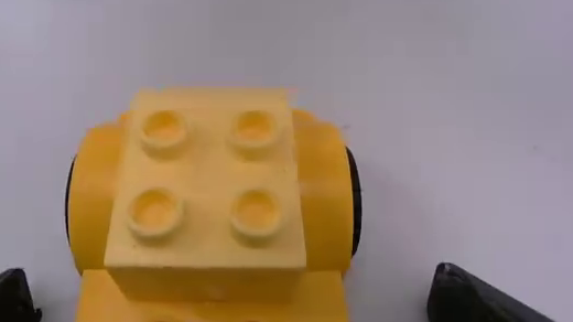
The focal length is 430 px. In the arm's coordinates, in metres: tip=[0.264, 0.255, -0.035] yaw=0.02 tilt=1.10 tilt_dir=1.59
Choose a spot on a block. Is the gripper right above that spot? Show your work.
Block: pixel (206, 222)
Where the gripper would land: (231, 291)
Gap right in the picture ≈ -0.003 m
Gap up in the picture ≈ 0.001 m
Picture right, in the arm's axes = (cos(yaw), sin(yaw)) = (cos(0.02), sin(0.02)) = (1.000, 0.020)
Picture up, in the arm's axes = (-sin(yaw), cos(yaw)) = (-0.020, 1.000)
Move = gap right × picture right + gap up × picture up = -0.003 × (1.000, 0.020) + 0.001 × (-0.020, 1.000) = (-0.003, 0.001) m
Goal = tip + move = (0.264, 0.255) + (-0.003, 0.001) = (0.261, 0.256) m
Length of the move = √((-0.003)² + 0.001²) = 0.003 m
Lined up (within 0.02 m)? 0.003 < 0.02, so yes
